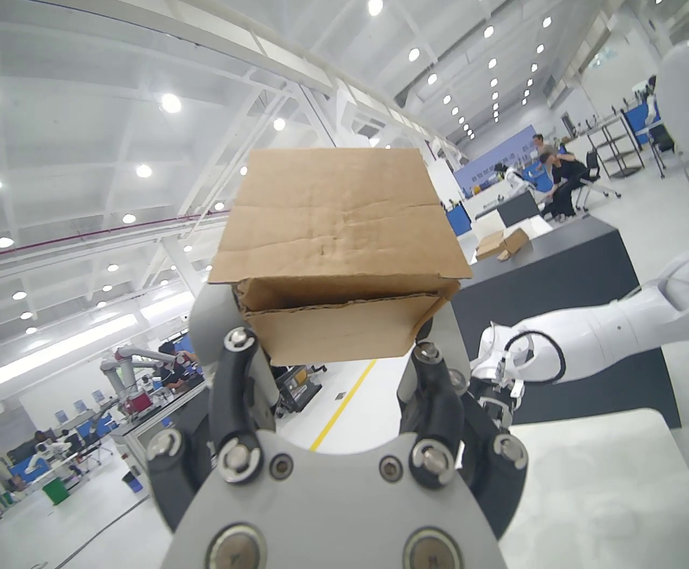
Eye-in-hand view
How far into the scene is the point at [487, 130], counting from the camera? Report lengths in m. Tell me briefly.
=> The point at [487, 130] sits 6.95 m from the camera.
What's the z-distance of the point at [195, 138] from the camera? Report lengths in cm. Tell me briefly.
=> From the viewpoint of this photo, the point at [195, 138] is 421 cm away.
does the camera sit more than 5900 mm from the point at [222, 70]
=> no
